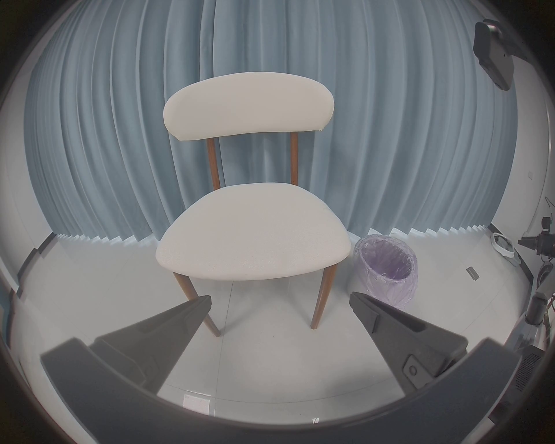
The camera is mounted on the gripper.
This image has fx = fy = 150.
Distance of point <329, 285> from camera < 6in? no
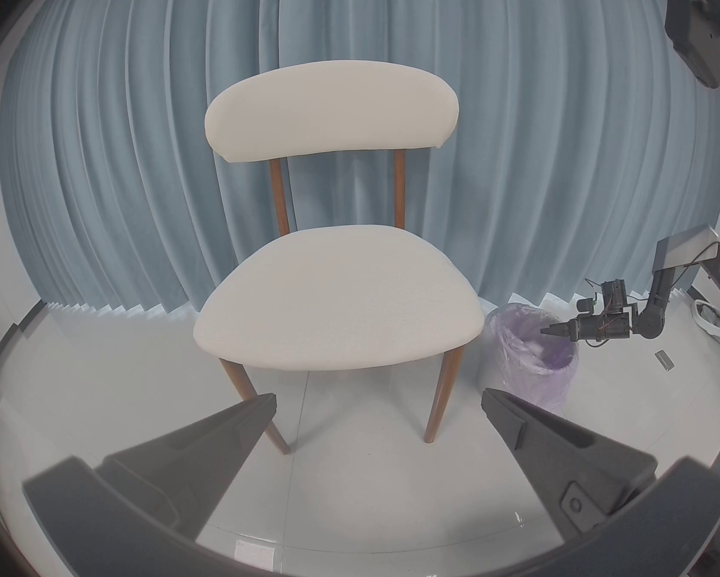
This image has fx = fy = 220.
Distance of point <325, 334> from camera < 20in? yes
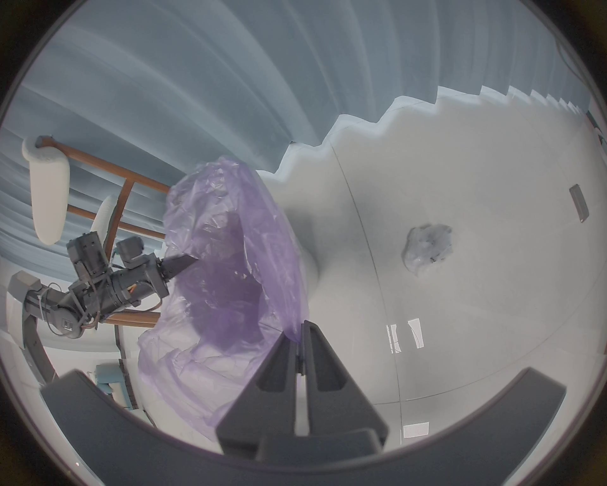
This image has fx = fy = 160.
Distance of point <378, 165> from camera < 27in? yes
